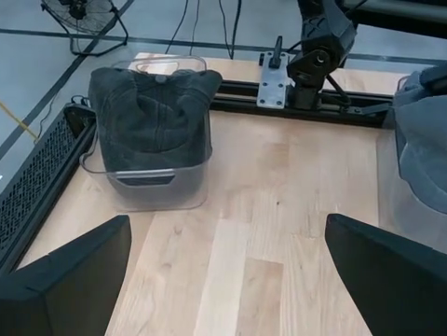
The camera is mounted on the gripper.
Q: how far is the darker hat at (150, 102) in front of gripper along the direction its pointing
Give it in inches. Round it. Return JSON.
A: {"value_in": 13}
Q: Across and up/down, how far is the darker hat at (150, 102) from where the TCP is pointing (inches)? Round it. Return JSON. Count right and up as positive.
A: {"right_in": -3, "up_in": 0}
